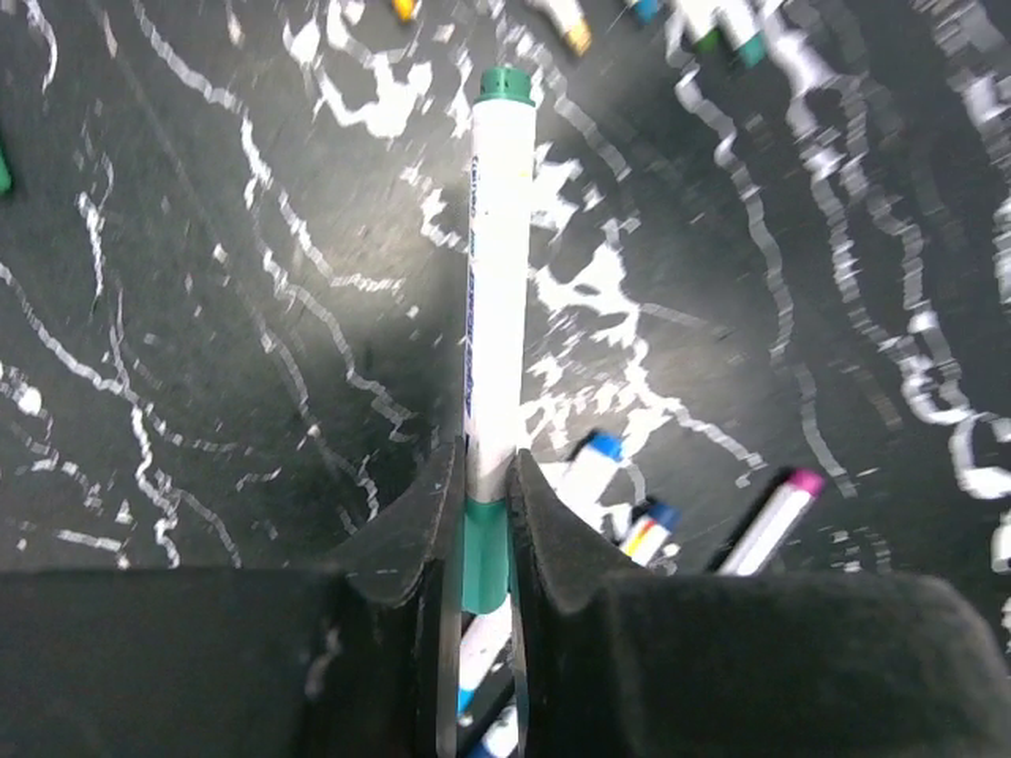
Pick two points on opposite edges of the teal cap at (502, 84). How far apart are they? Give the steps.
Actual size: about 1.0 cm
Opposite edges: (480, 83), (530, 86)
Apparent size = sqrt((530 - 480)^2 + (86 - 83)^2) = 50 px
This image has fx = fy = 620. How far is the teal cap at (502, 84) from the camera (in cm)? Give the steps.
Distance from the camera = focal length * actual size / apparent size = 620 * 1.0 / 50 = 12.4 cm
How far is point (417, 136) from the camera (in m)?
0.19
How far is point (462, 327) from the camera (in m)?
0.19
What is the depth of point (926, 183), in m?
0.22
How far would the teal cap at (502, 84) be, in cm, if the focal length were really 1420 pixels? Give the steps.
Distance from the camera = focal length * actual size / apparent size = 1420 * 1.0 / 50 = 28.4 cm
